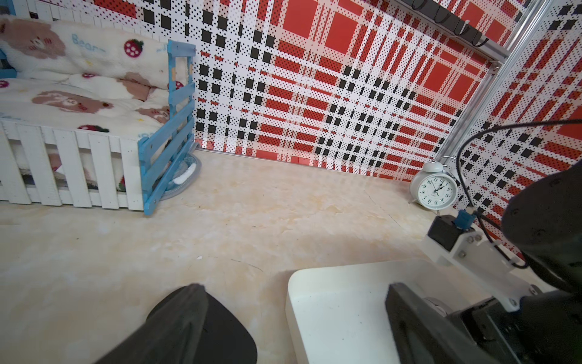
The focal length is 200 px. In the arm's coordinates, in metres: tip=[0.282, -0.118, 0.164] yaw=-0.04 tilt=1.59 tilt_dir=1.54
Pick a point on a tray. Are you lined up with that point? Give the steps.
Tray: at (340, 315)
Spot straight below the gripper: below the picture
Offset right in the picture ~ 0.107 m
Offset up in the picture ~ 0.102 m
Picture right, in the arm's axes = (cos(yaw), sin(yaw)) = (cos(-0.04), sin(-0.04)) = (0.999, -0.040)
Picture up, in the arm's axes = (-sin(yaw), cos(yaw)) = (0.040, 0.999)
Move = offset right * picture right + offset up * picture up = 0.107 * (0.999, -0.040) + 0.102 * (0.040, 0.999) = (0.111, 0.098) m
Target = tip + move = (0.282, -0.118) + (0.111, 0.098) = (0.393, -0.020) m
Distance to move = sqrt(0.111**2 + 0.098**2) = 0.148 m
Lined up (within 0.02 m)? 0.148 >= 0.02, so no
